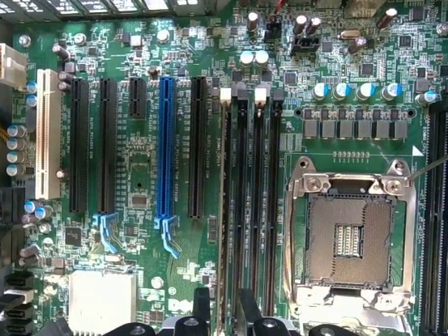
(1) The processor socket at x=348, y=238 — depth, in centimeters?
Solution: Around 19.9 cm.
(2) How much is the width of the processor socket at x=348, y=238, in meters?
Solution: Around 0.078 m.
